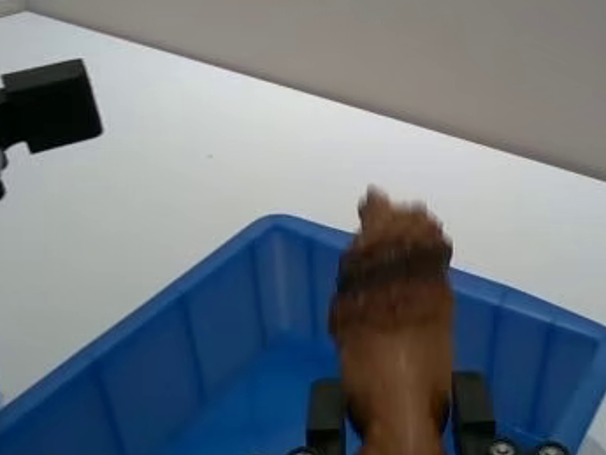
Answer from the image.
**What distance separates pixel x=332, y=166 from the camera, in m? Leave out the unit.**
0.519

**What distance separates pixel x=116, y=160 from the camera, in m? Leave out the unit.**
0.548

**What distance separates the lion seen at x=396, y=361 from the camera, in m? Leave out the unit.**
0.163

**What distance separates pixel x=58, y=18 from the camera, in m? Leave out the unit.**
0.830

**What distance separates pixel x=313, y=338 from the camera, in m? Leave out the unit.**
0.360

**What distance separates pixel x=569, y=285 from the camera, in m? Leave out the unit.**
0.392

